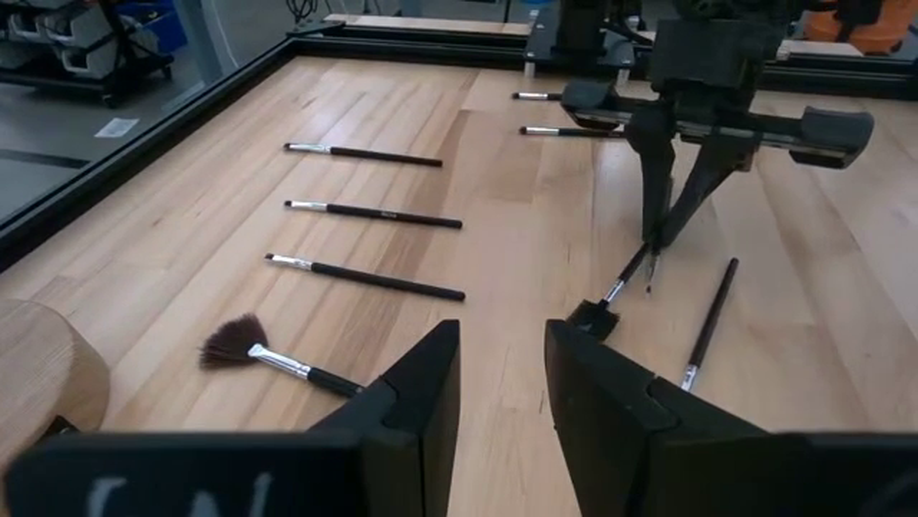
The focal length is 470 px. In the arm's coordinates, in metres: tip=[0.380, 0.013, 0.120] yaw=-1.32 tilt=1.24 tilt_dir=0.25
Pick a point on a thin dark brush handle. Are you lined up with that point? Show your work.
Thin dark brush handle: at (336, 272)
Going straight down, the gripper lands: below the image
Offset right in the image ≈ -0.092 m
Offset up in the image ≈ 0.157 m
Image right, in the arm's axes = (cos(yaw), sin(yaw)) = (cos(-1.32), sin(-1.32)) = (0.248, -0.969)
Image up, in the arm's axes = (-sin(yaw), cos(yaw)) = (0.969, 0.248)
Move = offset right × image right + offset up × image up = -0.092 × (0.248, -0.969) + 0.157 × (0.969, 0.248) = (0.129, 0.128) m
Goal = tip + move = (0.380, 0.013) + (0.129, 0.128) = (0.509, 0.141) m
Length of the move = √(0.129² + 0.128²) = 0.182 m
Lined up (within 0.02 m)? 0.182 ≥ 0.02, so no
